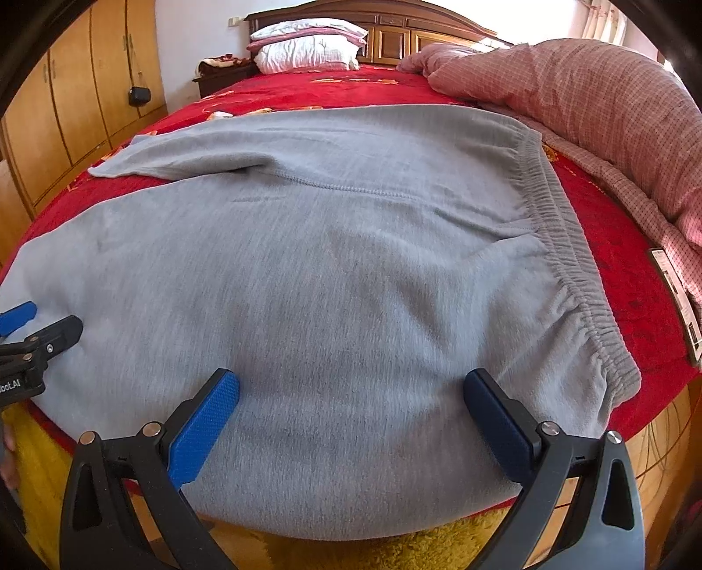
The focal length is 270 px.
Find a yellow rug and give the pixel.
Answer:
(395, 548)

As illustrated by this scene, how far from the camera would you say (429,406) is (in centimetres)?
9.0

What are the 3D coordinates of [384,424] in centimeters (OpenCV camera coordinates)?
(1.2, 4.6, 8.7)

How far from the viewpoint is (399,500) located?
0.073 m

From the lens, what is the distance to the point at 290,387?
93 mm

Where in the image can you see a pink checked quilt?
(592, 101)

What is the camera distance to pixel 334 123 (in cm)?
26.7

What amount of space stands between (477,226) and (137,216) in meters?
0.237

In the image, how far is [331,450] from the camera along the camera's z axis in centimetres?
8.2

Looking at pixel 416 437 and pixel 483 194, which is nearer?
pixel 416 437

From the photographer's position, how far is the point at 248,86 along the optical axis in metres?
0.783

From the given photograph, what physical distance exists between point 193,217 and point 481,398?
18.2 centimetres

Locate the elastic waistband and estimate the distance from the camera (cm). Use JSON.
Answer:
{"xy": [566, 246], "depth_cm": 13.4}

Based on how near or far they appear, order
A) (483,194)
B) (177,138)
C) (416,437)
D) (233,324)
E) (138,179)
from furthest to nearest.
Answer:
(177,138), (138,179), (483,194), (233,324), (416,437)

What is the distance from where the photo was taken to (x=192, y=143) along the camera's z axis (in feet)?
0.746

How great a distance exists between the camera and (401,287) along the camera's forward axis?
0.111m

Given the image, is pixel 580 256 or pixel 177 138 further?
pixel 177 138

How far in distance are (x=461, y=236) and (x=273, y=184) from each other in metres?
0.122

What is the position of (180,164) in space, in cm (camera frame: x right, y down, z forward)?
(-14.9, -11.3, 18.1)

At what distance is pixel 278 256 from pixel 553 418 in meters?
0.144
